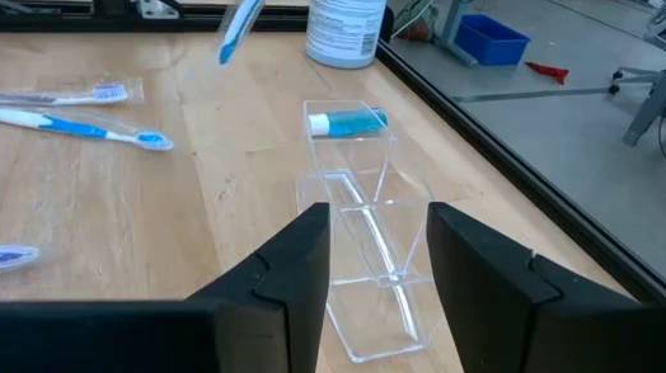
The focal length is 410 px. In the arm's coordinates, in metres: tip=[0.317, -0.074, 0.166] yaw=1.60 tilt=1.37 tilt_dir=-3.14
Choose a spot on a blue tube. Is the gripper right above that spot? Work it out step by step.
Blue tube: pixel (348, 122)
Where the gripper would land: below the image
Gap right in the image ≈ 0.019 m
Gap up in the image ≈ 0.311 m
Image right, in the arm's axes = (cos(yaw), sin(yaw)) = (cos(1.60), sin(1.60)) = (-0.029, 1.000)
Image up, in the arm's axes = (-sin(yaw), cos(yaw)) = (-1.000, -0.029)
Move = gap right × image right + gap up × image up = 0.019 × (-0.029, 1.000) + 0.311 × (-1.000, -0.029) = (-0.312, 0.010) m
Target = tip + move = (0.317, -0.074) + (-0.312, 0.010) = (0.005, -0.064) m
Length of the move = √((-0.312)² + 0.010²) = 0.312 m
Lined up (within 0.02 m)? 0.312 ≥ 0.02, so no
